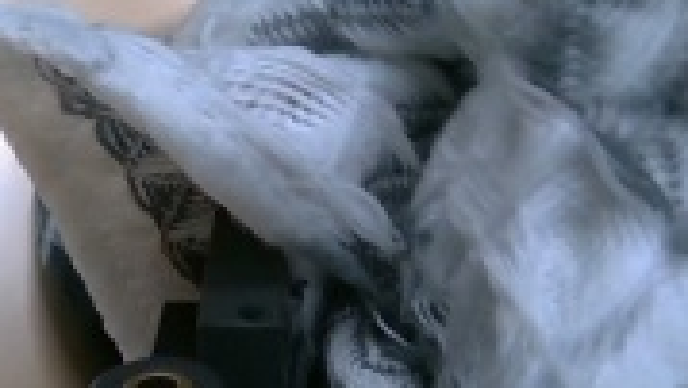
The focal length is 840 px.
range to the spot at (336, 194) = 84 mm
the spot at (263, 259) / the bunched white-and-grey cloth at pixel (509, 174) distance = 27 mm
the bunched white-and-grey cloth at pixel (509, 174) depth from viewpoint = 75 mm
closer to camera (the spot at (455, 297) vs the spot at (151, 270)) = The spot at (455, 297)
